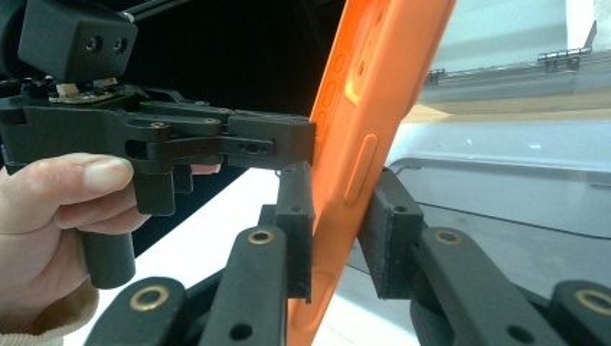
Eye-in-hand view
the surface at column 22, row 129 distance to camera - 13 cm
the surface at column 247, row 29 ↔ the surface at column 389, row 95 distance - 128 cm
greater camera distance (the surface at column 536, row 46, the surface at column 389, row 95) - the surface at column 536, row 46
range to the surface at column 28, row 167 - 13 cm
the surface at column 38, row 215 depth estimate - 13 cm
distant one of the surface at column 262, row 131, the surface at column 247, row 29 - the surface at column 247, row 29
